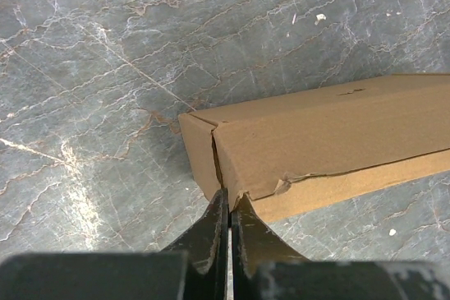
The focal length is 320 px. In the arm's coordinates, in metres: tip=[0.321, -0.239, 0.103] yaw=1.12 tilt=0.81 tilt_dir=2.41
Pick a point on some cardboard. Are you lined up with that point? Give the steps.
Cardboard: pixel (304, 151)
Where the gripper would land if lowered vertically: (201, 176)
Offset right in the picture ≈ 0.032 m
Offset up in the picture ≈ 0.021 m
Picture right, in the arm's axes = (cos(yaw), sin(yaw)) = (cos(1.12), sin(1.12)) = (0.436, 0.900)
Picture up, in the arm's axes = (-sin(yaw), cos(yaw)) = (-0.900, 0.436)
Move = offset right · picture right + offset up · picture up = 0.032 · (0.436, 0.900) + 0.021 · (-0.900, 0.436) = (-0.005, 0.038) m
New position = tip + move = (0.321, -0.239) + (-0.005, 0.038) = (0.316, -0.201) m
Distance to move = √((-0.005)² + 0.038²) = 0.038 m
Lined up (within 0.02 m)? 0.038 ≥ 0.02, so no
